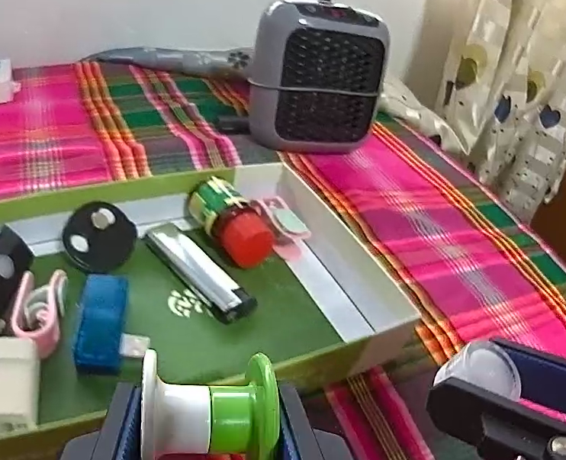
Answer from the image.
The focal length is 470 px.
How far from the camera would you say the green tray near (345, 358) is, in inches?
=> approx. 8.3 in
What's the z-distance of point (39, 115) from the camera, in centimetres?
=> approx. 38.2 cm
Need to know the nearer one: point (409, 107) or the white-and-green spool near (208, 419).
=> the white-and-green spool near (208, 419)
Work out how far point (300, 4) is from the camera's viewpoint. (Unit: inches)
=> approx. 13.4 in
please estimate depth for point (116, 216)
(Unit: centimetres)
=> approx. 25.7 cm
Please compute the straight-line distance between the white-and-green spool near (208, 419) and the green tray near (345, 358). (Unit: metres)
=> approx. 0.123 m
